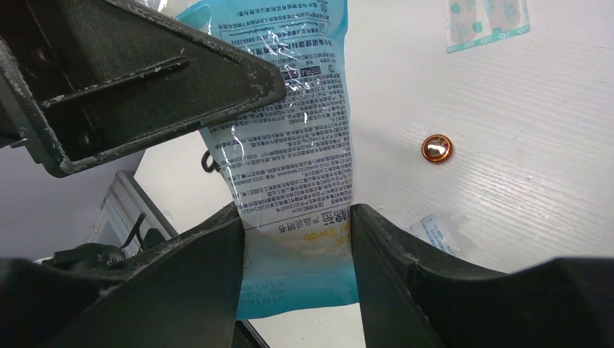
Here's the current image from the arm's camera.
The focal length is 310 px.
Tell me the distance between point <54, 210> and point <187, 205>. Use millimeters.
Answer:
300 millimeters.
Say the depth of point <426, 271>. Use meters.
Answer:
0.068 meters.
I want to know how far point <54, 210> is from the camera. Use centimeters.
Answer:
57.3 centimeters.
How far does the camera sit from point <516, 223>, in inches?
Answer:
9.3 inches.
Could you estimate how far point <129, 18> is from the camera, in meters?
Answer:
0.107 meters.
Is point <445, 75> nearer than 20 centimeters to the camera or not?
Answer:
No.
